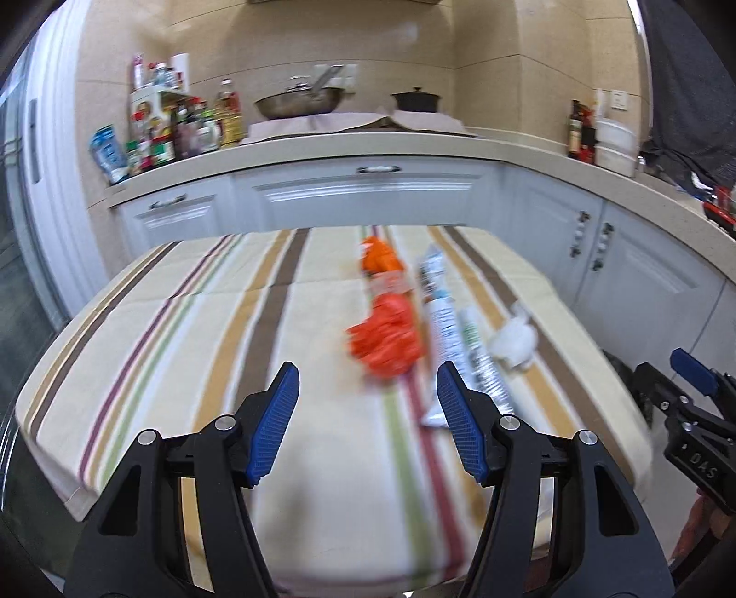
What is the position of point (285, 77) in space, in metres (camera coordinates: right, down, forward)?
(-0.363, -0.951, 0.913)

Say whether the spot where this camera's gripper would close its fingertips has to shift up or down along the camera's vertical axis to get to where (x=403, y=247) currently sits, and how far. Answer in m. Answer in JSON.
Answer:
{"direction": "up", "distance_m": 0.117}

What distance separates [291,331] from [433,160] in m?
0.664

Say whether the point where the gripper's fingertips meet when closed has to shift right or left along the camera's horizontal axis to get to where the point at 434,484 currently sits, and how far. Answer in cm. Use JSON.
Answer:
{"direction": "right", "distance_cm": 4.3}

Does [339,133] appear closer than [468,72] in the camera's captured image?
Yes

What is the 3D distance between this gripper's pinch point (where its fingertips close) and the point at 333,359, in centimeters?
12.9

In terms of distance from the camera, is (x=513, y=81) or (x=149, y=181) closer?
(x=149, y=181)

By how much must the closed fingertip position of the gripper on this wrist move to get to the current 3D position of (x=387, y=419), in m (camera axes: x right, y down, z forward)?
(0.013, 0.057, 0.070)

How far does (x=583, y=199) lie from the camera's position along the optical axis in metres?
0.502

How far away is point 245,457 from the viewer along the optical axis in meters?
0.063

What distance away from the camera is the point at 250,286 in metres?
0.362

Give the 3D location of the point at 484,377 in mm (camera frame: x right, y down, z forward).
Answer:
(90, 63, 203)

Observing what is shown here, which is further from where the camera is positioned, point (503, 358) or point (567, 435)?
point (503, 358)

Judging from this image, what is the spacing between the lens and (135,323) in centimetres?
29.3

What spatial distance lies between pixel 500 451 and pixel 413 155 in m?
0.778

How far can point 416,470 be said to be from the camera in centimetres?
16.3

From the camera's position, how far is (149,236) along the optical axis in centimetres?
63.6

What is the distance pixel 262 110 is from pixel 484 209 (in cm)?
81.9

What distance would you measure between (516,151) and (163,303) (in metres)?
0.916

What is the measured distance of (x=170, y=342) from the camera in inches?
10.46

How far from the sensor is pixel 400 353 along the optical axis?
20.9 centimetres

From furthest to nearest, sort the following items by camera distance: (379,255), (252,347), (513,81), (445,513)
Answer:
(513,81) > (379,255) > (252,347) > (445,513)

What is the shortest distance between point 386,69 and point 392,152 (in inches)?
28.09

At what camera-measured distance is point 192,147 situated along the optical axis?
24.91 inches

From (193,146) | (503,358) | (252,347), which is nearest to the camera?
(503,358)

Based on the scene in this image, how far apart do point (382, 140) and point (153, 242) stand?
0.715 metres

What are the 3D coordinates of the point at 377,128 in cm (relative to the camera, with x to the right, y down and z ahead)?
(2.3, -47.3, 69.6)
